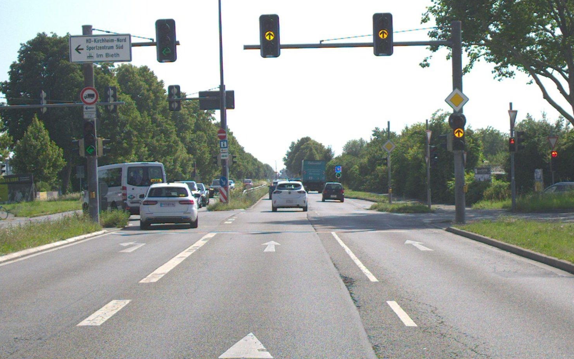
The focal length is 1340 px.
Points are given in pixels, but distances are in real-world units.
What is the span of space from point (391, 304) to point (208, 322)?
304cm

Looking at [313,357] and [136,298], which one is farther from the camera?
[136,298]

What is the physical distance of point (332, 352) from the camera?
12.1 meters

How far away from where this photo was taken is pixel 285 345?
12697 millimetres

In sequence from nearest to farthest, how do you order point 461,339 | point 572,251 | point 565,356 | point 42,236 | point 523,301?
point 565,356 → point 461,339 → point 523,301 → point 572,251 → point 42,236

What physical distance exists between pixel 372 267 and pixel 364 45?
21457 mm

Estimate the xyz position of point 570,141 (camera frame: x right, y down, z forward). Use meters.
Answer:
(16.13, -2.14, 75.94)

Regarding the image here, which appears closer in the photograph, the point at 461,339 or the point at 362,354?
the point at 362,354

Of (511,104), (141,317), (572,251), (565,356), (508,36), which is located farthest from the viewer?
(508,36)

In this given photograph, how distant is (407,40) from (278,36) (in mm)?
4251

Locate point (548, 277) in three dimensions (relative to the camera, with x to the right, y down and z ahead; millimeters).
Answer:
(4074, 1517, 20799)

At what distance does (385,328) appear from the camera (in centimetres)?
1408

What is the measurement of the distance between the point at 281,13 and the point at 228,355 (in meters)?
32.3

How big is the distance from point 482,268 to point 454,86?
21.5 metres

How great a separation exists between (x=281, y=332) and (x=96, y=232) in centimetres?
2329

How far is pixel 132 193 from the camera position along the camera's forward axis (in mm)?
54618

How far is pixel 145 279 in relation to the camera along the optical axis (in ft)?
68.1

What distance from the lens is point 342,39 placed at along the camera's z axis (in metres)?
43.8

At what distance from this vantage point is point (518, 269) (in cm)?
2290

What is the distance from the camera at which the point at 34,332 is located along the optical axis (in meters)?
13.8

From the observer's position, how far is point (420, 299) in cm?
1720

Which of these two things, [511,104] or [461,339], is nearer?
[461,339]

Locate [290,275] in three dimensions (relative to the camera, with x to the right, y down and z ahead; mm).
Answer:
(58, 1542, 21549)
